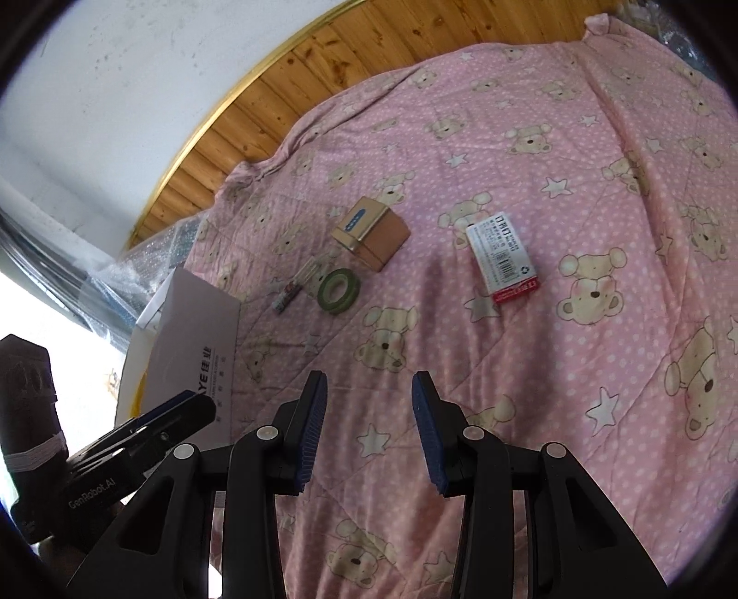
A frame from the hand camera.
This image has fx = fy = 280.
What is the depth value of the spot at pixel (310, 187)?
It's roughly 451 mm from the lens.
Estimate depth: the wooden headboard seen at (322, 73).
It's roughly 422 mm from the lens.
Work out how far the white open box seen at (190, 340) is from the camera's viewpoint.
Roughly 310 mm from the viewpoint.
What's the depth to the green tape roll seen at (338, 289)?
Close to 296 mm.
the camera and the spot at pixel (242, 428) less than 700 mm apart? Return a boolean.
true
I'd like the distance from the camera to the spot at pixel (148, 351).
Approximately 424 mm.
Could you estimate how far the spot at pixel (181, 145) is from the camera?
It's roughly 546 mm from the lens.
